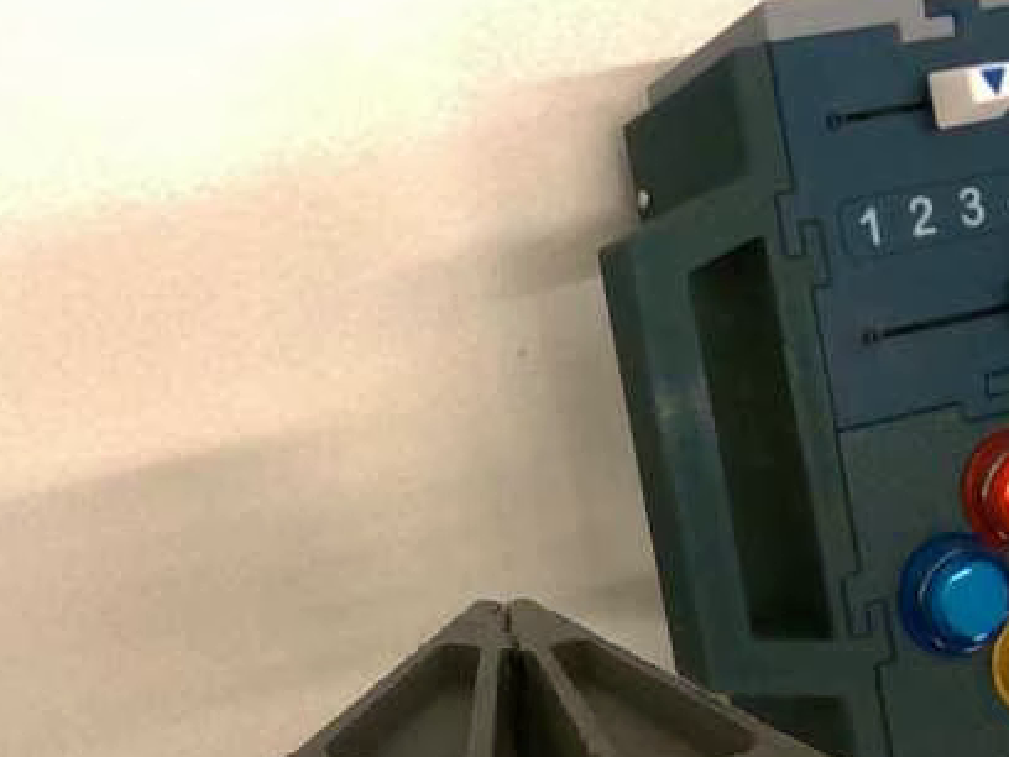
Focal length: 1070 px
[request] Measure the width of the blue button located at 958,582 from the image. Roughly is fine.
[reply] 3 cm
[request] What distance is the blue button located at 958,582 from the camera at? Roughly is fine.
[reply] 28 cm
